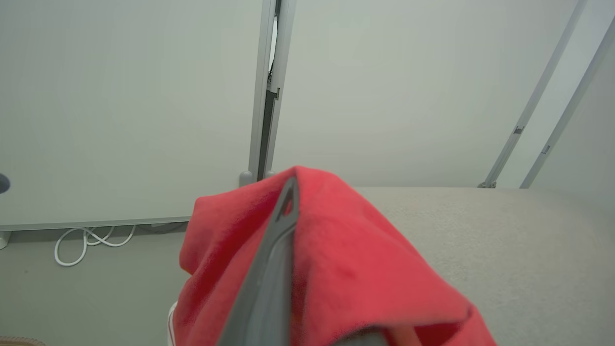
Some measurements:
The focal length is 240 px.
I want to know how far the surface at (268,153) is from the camera. Use inches. Number only. Answer: 29.3
Camera-to-surface at (446,235) range? Use inches. Number only. Answer: 15.4
Is the surface at (318,17) less than 60 inches away from where the picture was taken? Write 1 for yes and 0 for no. Answer: 1
Identify whichever of the surface at (121,123) and the surface at (539,51) lies farther from the camera. Answer: surface at (539,51)
What's the spatial distance between the surface at (121,123) and the surface at (564,125)? Use inches. Number only. Answer: 59.4
